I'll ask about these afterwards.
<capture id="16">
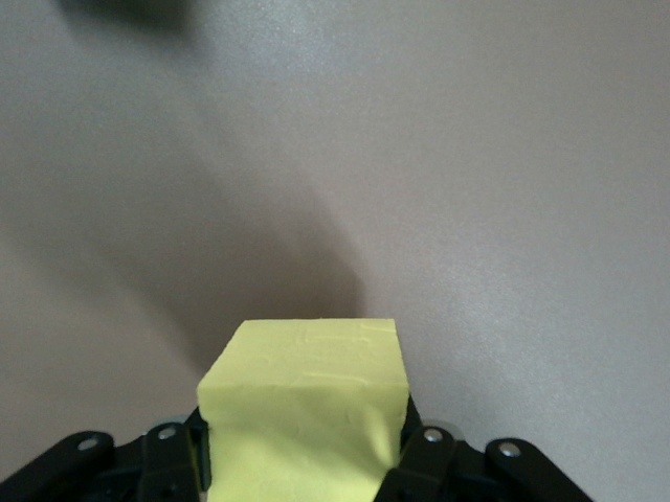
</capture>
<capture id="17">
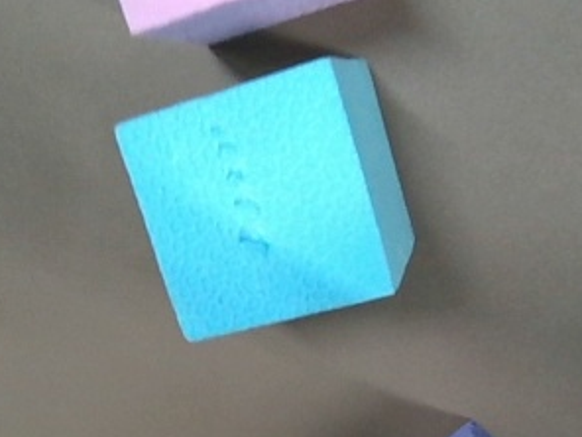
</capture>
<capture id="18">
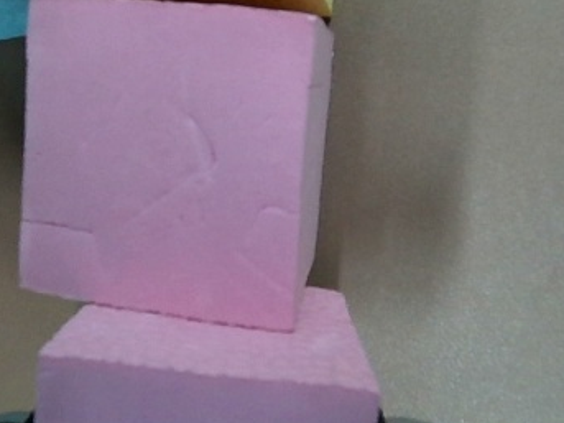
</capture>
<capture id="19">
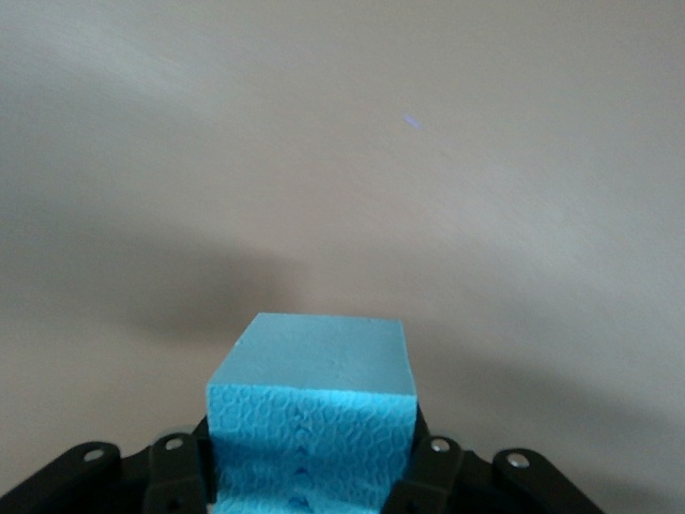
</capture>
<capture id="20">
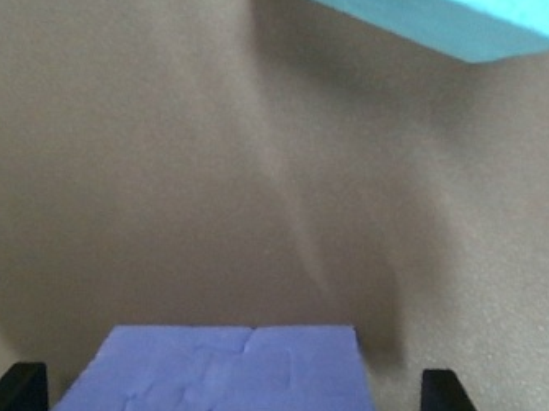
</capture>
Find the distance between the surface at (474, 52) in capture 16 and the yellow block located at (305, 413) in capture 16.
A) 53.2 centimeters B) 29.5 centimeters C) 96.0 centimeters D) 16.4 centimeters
D)

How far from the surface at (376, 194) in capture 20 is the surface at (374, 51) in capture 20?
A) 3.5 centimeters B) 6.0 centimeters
A)

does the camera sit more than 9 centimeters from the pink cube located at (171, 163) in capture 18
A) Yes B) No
A)

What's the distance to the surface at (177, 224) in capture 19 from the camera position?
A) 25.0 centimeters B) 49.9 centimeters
A)

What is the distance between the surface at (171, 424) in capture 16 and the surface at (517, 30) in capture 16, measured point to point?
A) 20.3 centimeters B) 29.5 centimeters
A)

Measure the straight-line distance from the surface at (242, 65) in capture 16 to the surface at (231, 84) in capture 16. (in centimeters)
0.9 centimeters

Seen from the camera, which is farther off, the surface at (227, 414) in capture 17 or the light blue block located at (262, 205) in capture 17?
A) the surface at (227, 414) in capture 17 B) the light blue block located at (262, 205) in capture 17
A)

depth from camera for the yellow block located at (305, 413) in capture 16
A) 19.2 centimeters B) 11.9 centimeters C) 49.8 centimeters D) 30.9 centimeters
B)

